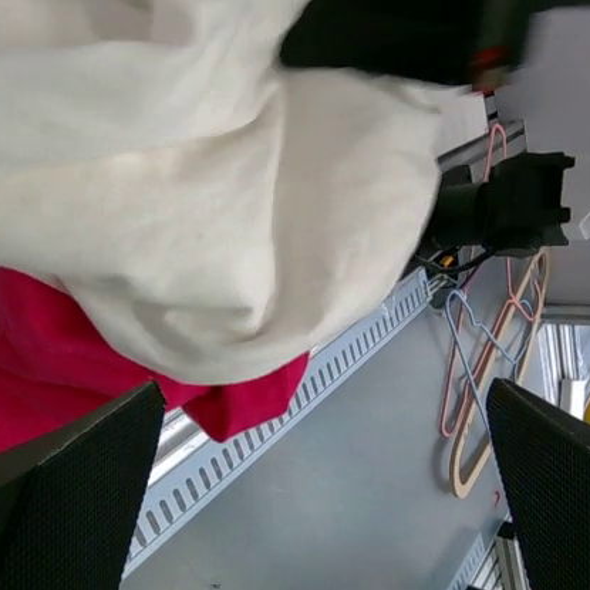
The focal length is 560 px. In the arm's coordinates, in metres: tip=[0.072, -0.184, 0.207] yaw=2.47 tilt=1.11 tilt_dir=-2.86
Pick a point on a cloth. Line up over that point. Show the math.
Cloth: pixel (37, 368)
Going straight down, the gripper lands at: (118, 358)
Gap right in the picture ~ -0.024 m
Gap up in the picture ~ -0.002 m
Picture right, in the arm's axes = (cos(yaw), sin(yaw)) = (cos(2.47), sin(2.47)) = (-0.783, 0.622)
Picture up, in the arm's axes = (-sin(yaw), cos(yaw)) = (-0.622, -0.783)
Move = gap right * picture right + gap up * picture up = -0.024 * (-0.783, 0.622) + (-0.002) * (-0.622, -0.783) = (0.020, -0.013) m
New position = tip + move = (0.072, -0.184) + (0.020, -0.013) = (0.092, -0.197) m
Length of the move = sqrt(0.020**2 + (-0.013)**2) = 0.024 m
Lined up before the move (within 0.02 m)? 0.024 >= 0.02, so no
